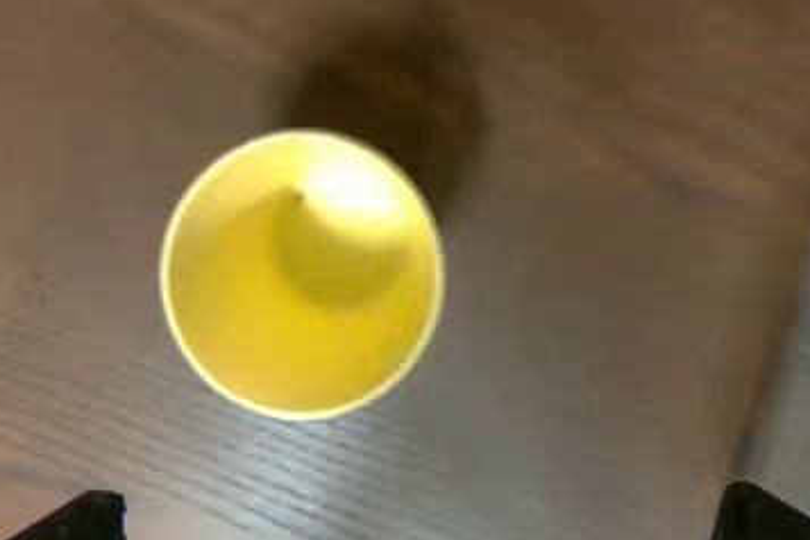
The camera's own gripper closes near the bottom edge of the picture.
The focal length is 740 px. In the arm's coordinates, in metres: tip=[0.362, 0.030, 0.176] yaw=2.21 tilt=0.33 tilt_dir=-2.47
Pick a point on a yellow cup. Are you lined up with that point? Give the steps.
Yellow cup: at (305, 273)
Spot straight below the gripper: (406, 330)
Error right in the image ≈ -0.039 m
Error up in the image ≈ 0.006 m
Image right, in the arm's axes = (cos(yaw), sin(yaw)) = (cos(2.21), sin(2.21)) = (-0.597, 0.803)
Image up, in the arm's axes = (-sin(yaw), cos(yaw)) = (-0.803, -0.597)
Move = error right * image right + error up * image up = -0.039 * (-0.597, 0.803) + 0.006 * (-0.803, -0.597) = (0.018, -0.035) m
New position = tip + move = (0.362, 0.030) + (0.018, -0.035) = (0.380, -0.005) m
Length of the move = sqrt(0.018^2 + (-0.035)^2) = 0.039 m
Lined up (within 0.02 m)? 0.039 >= 0.02, so no
